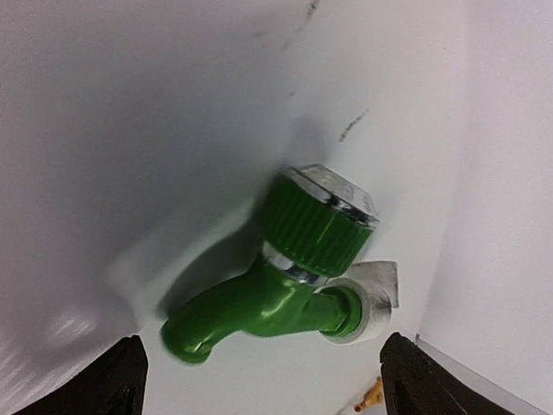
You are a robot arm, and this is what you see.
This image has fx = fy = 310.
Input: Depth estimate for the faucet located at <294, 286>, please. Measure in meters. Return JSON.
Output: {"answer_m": 0.109}
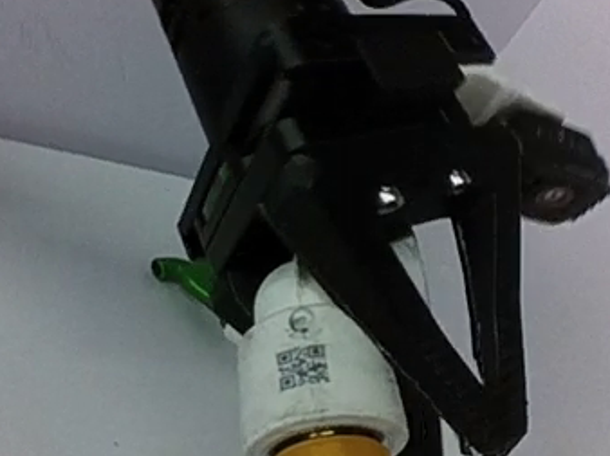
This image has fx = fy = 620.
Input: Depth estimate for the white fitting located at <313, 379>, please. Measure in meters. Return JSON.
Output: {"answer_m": 0.124}
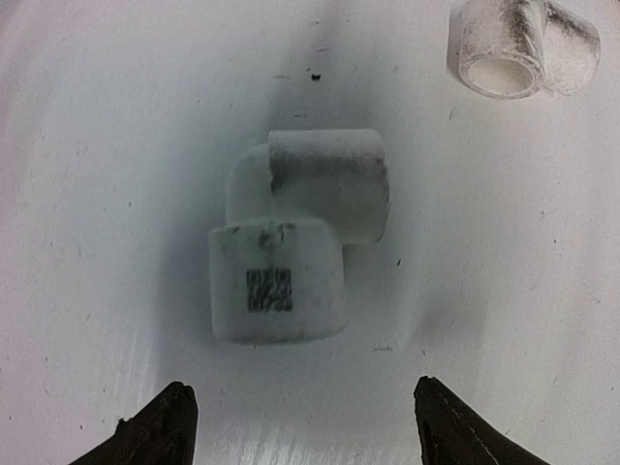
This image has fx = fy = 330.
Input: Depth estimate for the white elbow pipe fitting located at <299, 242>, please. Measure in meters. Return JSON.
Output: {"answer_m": 0.076}
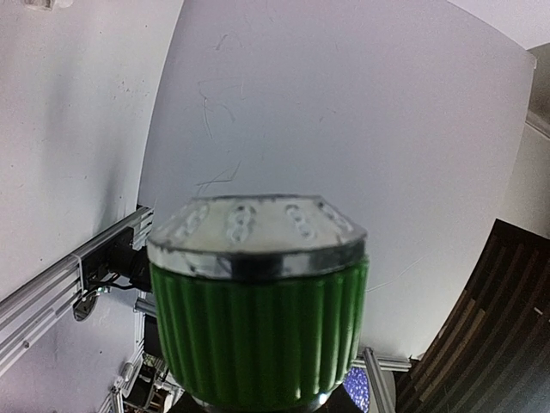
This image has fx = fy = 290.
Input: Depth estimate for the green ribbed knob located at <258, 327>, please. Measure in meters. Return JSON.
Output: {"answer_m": 0.051}
